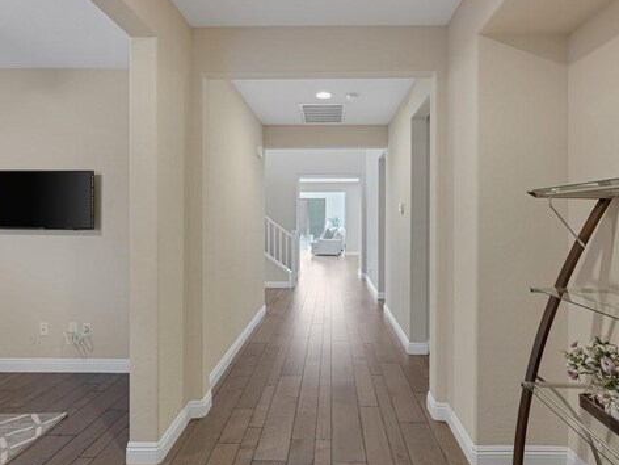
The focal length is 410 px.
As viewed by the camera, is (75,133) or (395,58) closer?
(395,58)

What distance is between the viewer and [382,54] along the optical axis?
2.59 meters

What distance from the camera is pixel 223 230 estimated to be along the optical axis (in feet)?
11.5

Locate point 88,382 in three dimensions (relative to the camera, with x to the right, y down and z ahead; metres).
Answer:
(-1.75, 1.19, 3.37)

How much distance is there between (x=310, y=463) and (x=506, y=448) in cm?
103

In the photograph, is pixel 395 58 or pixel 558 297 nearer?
pixel 558 297

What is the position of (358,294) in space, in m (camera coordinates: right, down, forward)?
(0.83, 1.04, 6.89)

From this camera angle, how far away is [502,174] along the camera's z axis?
206cm

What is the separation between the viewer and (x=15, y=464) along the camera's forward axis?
89.6 inches

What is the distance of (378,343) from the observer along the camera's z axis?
427 centimetres

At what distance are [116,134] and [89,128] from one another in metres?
0.22

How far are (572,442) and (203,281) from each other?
7.48 feet

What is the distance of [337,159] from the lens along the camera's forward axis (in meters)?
8.38

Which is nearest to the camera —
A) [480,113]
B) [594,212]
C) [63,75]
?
[594,212]

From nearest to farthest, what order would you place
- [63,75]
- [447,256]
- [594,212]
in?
[594,212] → [447,256] → [63,75]

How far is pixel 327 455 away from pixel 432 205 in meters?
1.60

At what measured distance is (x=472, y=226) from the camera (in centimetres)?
212

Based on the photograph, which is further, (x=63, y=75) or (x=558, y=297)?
(x=63, y=75)

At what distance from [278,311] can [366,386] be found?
2659 mm

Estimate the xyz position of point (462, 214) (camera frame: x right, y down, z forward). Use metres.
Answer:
(0.87, -0.10, 2.30)

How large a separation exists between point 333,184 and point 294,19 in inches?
466

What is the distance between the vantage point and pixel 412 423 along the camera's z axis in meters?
2.62

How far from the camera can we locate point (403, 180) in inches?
167
